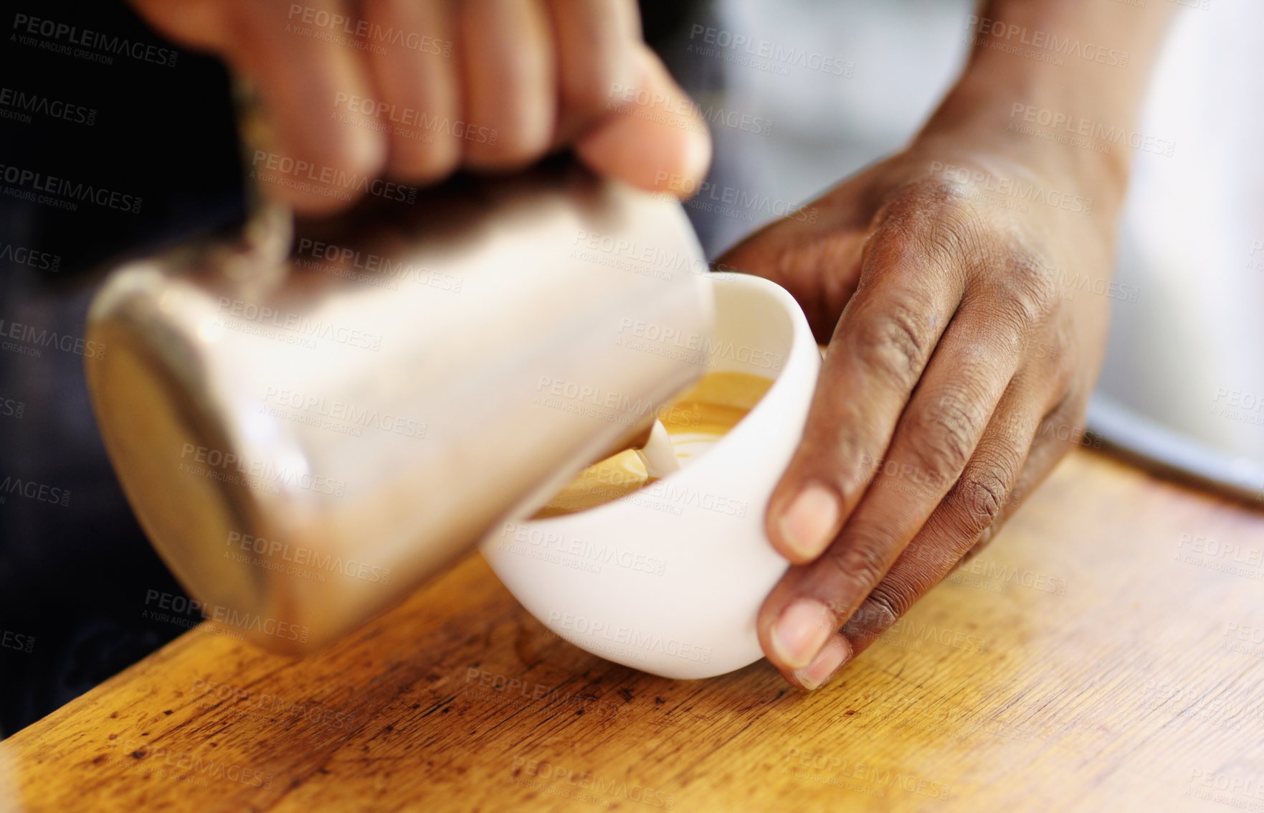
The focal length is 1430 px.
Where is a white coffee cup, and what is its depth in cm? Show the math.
Pixel: (687, 520)
Opposite edges: (599, 653), (800, 311)
Span in the image = √((800 - 599)² + (653 - 311)²) = 397 px
Actual span ≈ 8.0 cm
Depth = focal length × actual span / span in the image = 1430 × 8.0 / 397 = 28.8 cm
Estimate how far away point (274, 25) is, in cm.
19.7
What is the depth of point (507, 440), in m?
0.225
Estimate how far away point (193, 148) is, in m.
0.379
